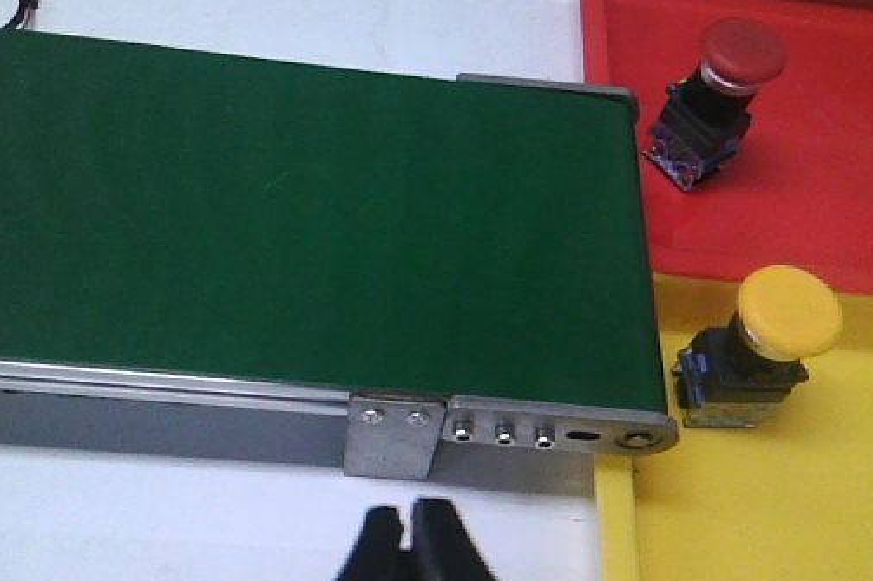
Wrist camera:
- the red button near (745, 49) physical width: 3.6 centimetres
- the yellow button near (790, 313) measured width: 3.6 centimetres
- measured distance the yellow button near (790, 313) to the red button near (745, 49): 13.6 centimetres
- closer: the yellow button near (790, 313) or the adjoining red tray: the yellow button
